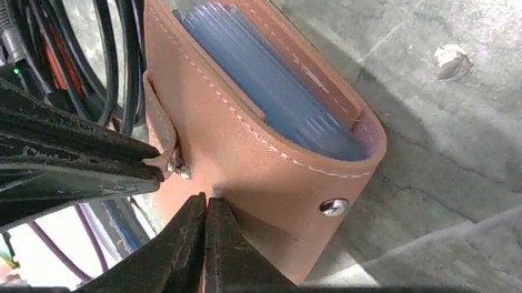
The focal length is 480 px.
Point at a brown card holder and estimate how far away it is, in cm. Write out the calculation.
Pixel: (228, 159)
Edges: (145, 37), (333, 232)
Size in the image = √((333 - 145)² + (232 - 37)²) = 271 px
True size ≈ 7.6 cm
Distance from the camera = focal length × true size / size in the image = 480 × 7.6 / 271 = 13.5 cm
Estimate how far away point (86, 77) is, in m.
0.294
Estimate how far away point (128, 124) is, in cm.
22.0
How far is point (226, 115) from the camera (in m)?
0.116
